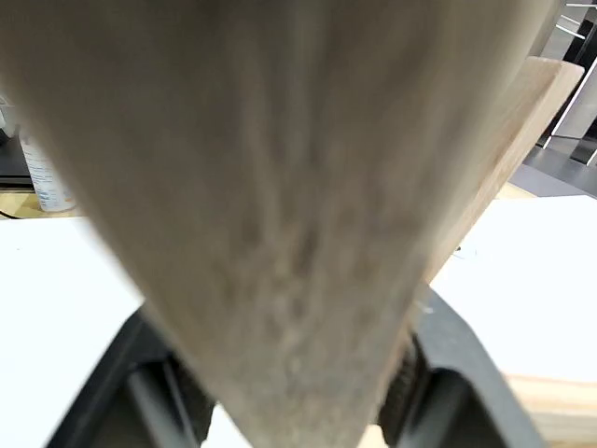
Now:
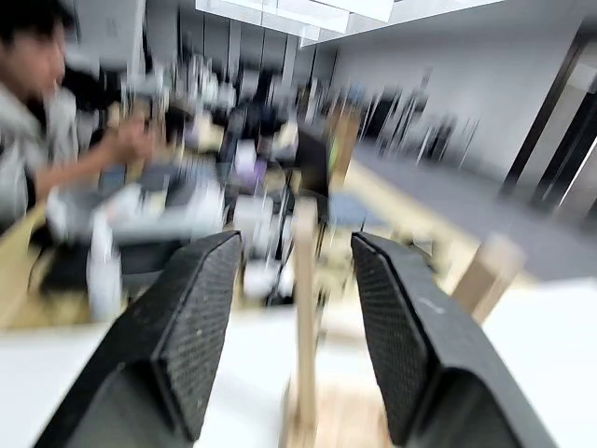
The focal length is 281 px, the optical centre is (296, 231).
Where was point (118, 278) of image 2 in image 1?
hidden
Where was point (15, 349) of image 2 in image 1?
out of view
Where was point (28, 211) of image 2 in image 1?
out of view
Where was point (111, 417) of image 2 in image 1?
on the gripper
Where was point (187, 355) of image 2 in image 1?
on the gripper
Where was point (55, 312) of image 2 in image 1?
out of view
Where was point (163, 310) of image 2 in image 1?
on the gripper
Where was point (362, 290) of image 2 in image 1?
on the gripper
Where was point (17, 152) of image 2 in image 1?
out of view
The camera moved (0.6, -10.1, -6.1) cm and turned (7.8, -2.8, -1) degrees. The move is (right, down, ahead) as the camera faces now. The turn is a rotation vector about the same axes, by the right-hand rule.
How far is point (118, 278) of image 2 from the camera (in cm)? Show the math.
Same point in image 1: hidden, so can't triangulate
Depth ~ 40.5 cm
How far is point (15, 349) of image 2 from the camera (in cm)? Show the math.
Same point in image 1: out of view, so can't triangulate
Depth ~ 34.4 cm
